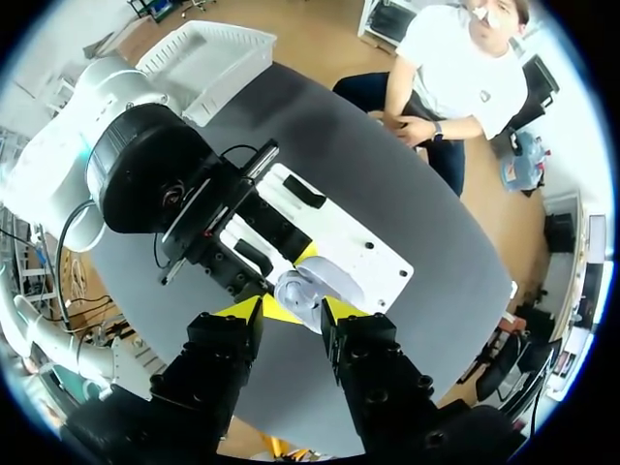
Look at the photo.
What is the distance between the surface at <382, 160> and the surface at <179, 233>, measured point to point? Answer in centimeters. About 33.3 cm apart.
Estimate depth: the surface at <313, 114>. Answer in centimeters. Approximately 33.7 cm.
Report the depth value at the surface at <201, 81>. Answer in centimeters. I'd say 34.6 cm.
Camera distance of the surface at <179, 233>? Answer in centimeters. Roughly 11.9 cm from the viewpoint.
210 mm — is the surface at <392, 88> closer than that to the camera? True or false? False
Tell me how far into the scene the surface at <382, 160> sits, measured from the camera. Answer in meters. Roughly 0.330 m from the viewpoint.
